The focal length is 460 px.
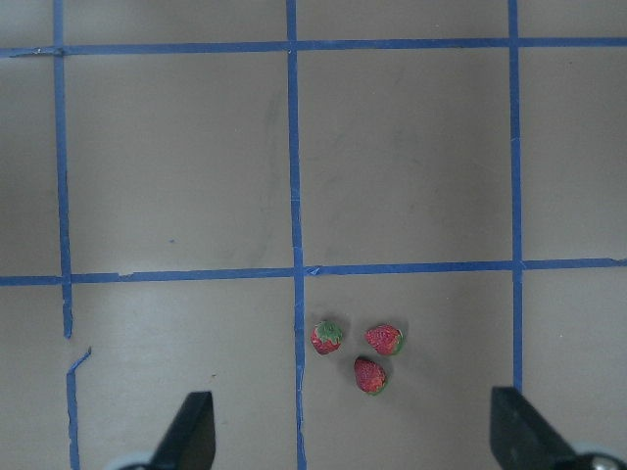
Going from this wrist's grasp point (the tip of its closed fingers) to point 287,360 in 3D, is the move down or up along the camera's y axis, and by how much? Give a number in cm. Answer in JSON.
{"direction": "down", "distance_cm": 7.6}

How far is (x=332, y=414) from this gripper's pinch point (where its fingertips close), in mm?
360

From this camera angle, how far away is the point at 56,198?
47.4 cm

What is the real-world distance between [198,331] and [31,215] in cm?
21.1

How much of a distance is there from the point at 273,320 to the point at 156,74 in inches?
11.22

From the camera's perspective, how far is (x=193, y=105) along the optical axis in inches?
18.65

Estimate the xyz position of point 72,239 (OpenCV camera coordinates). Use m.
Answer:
(-0.255, 0.003, 0.476)

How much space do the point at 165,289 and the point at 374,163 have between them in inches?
10.20

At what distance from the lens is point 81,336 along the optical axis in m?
0.48

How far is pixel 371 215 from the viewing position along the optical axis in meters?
0.48

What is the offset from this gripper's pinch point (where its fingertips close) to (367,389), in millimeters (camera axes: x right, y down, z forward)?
(42, 99, 306)

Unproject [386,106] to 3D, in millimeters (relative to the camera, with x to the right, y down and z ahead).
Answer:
(75, -137, 479)

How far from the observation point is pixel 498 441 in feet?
0.46

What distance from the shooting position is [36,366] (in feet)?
1.58

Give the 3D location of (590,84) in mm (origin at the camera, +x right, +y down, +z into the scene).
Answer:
(293, -162, 483)

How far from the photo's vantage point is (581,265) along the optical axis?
0.49 metres

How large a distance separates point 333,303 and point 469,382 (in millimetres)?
173

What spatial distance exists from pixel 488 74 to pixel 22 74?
48.6 cm

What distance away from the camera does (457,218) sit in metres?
0.49

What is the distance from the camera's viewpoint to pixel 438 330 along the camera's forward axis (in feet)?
1.61

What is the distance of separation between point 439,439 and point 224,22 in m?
0.50

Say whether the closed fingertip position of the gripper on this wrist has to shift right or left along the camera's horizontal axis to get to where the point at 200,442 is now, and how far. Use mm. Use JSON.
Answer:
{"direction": "left", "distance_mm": 45}
